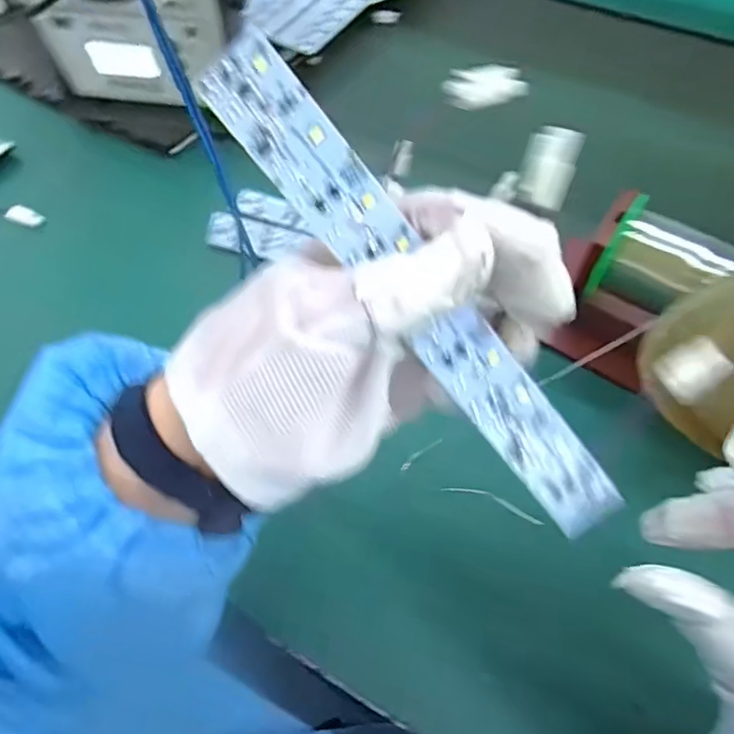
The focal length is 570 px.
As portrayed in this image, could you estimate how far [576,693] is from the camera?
0.290 metres

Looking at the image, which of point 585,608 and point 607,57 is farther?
point 607,57

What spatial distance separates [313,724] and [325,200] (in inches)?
15.33

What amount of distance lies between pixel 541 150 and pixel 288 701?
16.03 inches

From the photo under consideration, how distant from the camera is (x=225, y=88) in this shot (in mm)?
162

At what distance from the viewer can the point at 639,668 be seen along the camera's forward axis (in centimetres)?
29.1

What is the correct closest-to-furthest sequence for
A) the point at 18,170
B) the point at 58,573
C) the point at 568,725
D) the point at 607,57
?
the point at 58,573
the point at 568,725
the point at 18,170
the point at 607,57

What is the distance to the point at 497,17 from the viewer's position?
66.0 cm

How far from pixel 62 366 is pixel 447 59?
64.1 cm

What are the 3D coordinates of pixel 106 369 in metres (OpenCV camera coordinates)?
(-0.098, 0.001, 0.213)

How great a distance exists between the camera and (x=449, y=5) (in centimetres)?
66.8

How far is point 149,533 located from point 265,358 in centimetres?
8.3

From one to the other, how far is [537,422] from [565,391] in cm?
20.8

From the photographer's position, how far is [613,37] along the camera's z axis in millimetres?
613

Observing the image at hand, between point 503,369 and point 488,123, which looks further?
point 488,123

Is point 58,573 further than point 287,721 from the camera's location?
No

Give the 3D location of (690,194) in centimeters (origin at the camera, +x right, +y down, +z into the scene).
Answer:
(33.0, -17.6, 57.6)

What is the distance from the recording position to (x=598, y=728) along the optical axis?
0.283 m

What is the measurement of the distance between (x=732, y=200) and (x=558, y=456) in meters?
0.480

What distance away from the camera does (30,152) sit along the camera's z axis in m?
0.506

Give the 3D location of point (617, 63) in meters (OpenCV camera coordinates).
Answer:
(0.273, -0.331, 0.617)

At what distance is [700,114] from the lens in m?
0.566

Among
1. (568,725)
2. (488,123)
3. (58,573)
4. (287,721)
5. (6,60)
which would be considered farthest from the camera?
(488,123)
